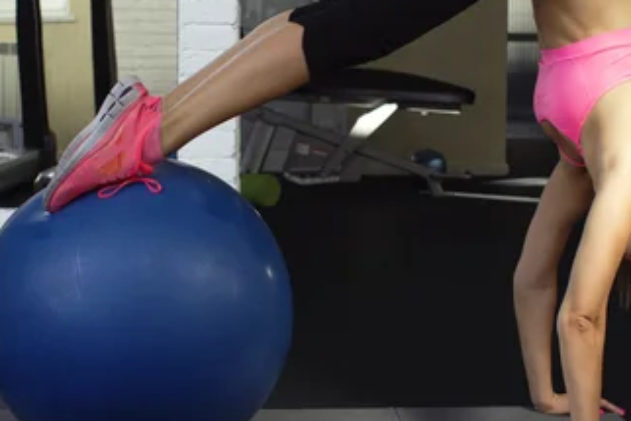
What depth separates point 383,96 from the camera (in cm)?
721

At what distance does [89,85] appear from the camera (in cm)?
373

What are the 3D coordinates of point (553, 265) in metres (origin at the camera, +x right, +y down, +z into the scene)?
(0.47, 0.11, 2.88)

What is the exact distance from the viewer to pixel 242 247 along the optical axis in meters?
2.47

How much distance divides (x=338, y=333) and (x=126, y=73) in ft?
2.94

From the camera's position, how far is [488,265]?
511cm

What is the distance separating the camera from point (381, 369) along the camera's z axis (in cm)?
349

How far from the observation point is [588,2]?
8.16 ft

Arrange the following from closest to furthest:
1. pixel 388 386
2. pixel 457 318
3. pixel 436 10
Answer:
pixel 436 10 → pixel 388 386 → pixel 457 318

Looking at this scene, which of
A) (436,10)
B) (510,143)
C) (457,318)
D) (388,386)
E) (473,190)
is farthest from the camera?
(510,143)

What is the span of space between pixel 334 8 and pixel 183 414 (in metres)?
0.73

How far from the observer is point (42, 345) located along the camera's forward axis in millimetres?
2407

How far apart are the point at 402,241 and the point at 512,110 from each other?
6.30 meters

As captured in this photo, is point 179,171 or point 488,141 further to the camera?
point 488,141

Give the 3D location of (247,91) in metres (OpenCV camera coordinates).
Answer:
(-0.11, -0.20, 2.44)

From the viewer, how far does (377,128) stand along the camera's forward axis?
7.85 m

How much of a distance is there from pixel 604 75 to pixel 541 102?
6.8 inches

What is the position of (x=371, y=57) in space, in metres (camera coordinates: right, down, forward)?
(0.09, -0.25, 2.37)

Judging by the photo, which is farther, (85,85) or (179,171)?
(85,85)

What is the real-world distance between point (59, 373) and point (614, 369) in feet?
5.19

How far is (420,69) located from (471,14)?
0.44m

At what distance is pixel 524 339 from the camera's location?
9.75ft

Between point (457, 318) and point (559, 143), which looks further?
point (457, 318)
